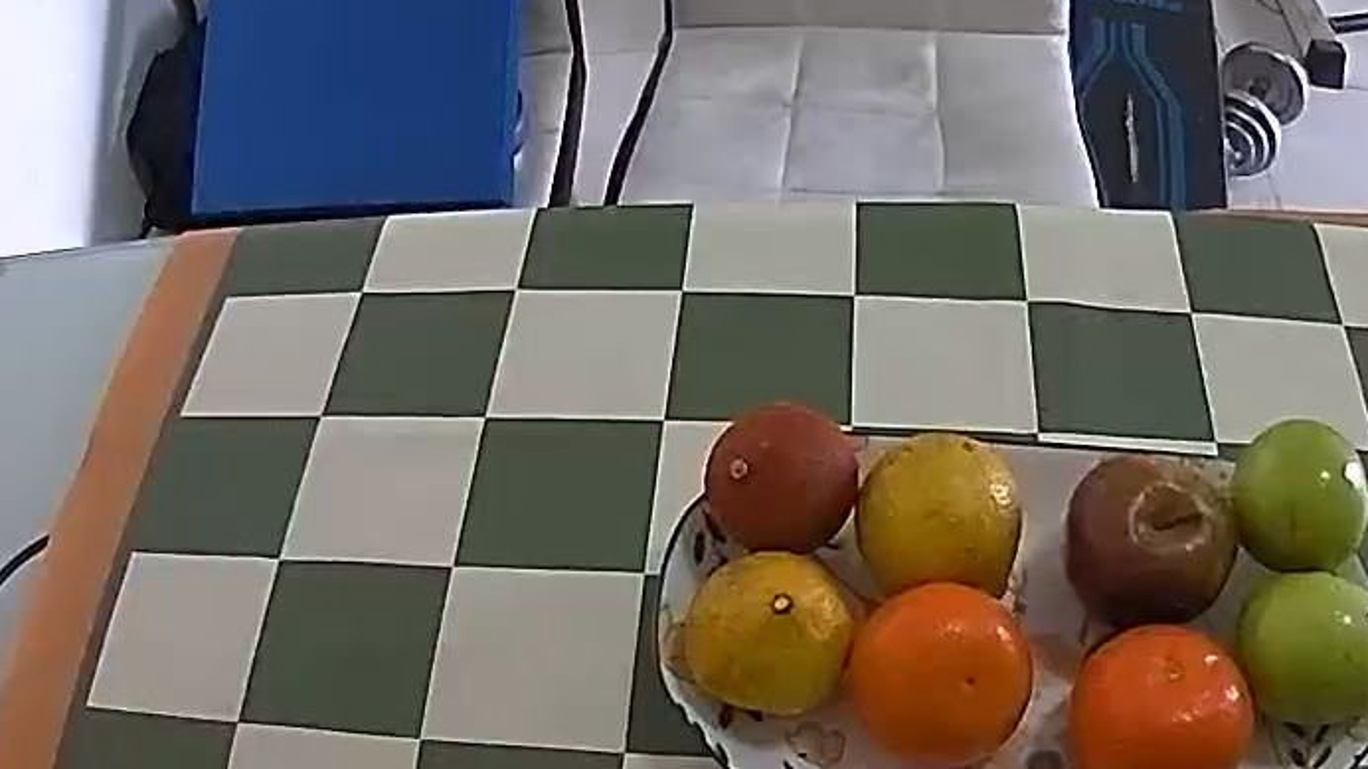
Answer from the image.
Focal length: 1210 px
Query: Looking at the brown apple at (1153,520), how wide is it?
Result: My estimate is 6.2 centimetres.
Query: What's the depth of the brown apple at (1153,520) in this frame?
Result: I'd say 41.5 centimetres.
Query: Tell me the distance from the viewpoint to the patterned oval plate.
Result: Approximately 42.2 centimetres.
